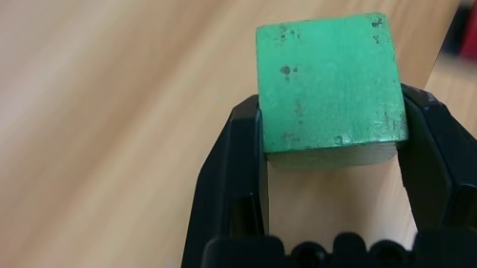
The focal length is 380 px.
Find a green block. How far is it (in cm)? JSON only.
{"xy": [328, 78], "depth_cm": 11.3}
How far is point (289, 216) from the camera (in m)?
0.191
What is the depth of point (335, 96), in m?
0.111
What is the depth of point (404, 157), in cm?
11.2
